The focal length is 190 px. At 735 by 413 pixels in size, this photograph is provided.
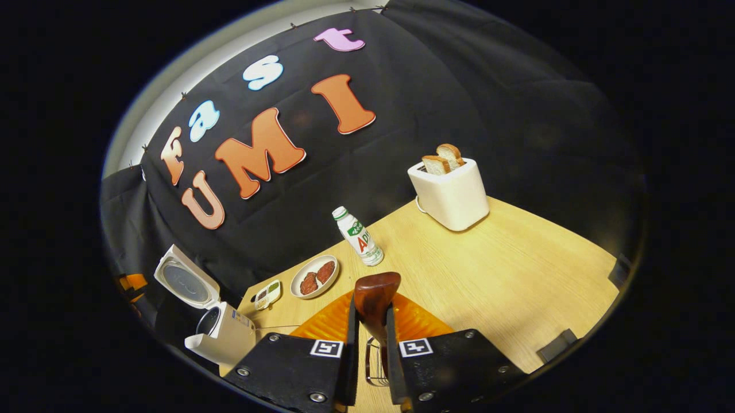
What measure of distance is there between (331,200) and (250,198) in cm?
36.9

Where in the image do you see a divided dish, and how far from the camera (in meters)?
(267,292), 0.622 meters

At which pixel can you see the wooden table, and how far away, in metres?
(517,275), 0.215 metres

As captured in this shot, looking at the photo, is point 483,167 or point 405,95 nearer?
point 405,95

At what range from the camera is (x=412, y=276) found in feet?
1.218

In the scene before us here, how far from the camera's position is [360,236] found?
1.465 feet

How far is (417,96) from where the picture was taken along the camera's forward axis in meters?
0.614

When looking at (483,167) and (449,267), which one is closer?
(449,267)

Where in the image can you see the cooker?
(221, 339)

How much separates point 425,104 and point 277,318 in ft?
3.486

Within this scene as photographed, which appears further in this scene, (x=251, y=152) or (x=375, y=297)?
(x=251, y=152)

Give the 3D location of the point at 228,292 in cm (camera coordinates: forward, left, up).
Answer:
(88.3, 97.3, -64.6)

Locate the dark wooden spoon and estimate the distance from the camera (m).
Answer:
(376,289), 0.101 m

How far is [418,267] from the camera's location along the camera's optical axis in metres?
0.386

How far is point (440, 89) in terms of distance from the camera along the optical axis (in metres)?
0.599

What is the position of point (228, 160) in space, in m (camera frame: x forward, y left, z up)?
(0.593, 0.601, 0.247)

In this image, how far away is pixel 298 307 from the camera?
1.499 ft

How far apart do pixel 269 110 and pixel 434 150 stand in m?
0.714

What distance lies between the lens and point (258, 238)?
76.3 cm

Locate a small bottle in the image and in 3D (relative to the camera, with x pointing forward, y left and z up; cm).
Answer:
[359, 236], at (44.4, 2.3, -7.1)

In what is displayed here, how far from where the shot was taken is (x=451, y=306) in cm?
24.9
